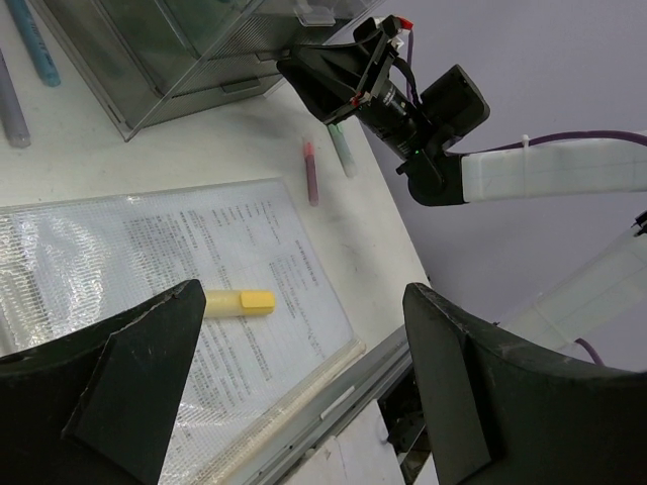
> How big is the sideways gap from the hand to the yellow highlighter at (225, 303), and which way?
left 7.4 cm
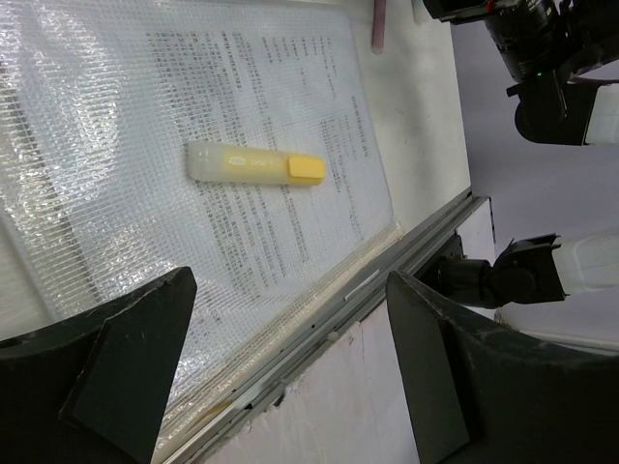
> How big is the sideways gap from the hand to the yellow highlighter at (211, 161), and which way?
left 5.0 cm
